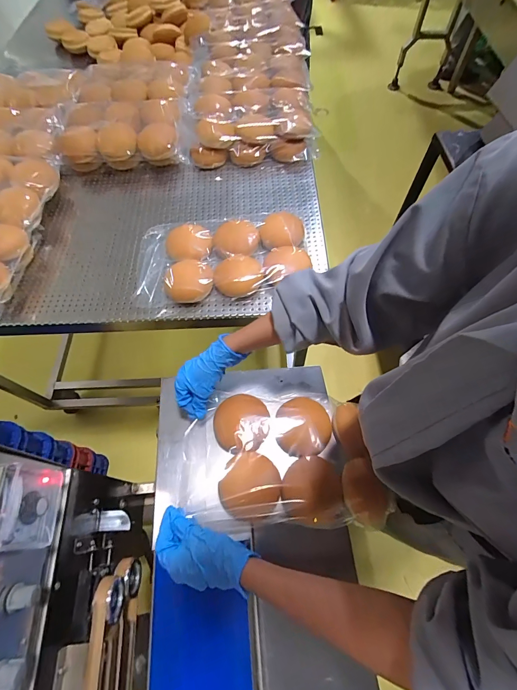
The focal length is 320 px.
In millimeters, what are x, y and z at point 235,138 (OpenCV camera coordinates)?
(-55, -498, 778)

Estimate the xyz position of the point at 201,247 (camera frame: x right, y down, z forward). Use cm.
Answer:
(-11.7, -19.9, 66.1)

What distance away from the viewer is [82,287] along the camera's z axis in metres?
0.665

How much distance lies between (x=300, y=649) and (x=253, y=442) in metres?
0.276

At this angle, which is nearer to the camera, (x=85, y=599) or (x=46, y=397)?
(x=85, y=599)

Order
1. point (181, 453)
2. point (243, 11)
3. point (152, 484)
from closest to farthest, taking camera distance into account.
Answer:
point (181, 453)
point (152, 484)
point (243, 11)

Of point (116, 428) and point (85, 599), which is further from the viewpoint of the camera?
point (116, 428)

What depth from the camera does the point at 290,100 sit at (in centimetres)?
84.5

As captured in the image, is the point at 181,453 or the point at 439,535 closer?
the point at 439,535

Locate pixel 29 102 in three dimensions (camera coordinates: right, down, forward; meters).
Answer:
(-0.622, -0.656, 0.874)

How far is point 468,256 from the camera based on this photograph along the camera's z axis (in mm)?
290

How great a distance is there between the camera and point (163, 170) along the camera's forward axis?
812mm

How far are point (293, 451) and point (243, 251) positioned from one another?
40.2cm

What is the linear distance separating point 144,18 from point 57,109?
0.612 metres

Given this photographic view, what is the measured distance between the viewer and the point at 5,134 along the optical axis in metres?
0.792

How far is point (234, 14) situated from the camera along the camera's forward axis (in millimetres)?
1048

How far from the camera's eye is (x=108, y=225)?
76.6 centimetres

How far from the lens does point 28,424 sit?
1393 mm

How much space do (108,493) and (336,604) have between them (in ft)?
1.490

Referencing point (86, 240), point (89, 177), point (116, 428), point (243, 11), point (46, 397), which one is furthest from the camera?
point (116, 428)

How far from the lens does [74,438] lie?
1.360 metres

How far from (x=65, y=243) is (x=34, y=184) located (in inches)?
5.26

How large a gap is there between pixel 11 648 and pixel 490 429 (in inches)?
18.51
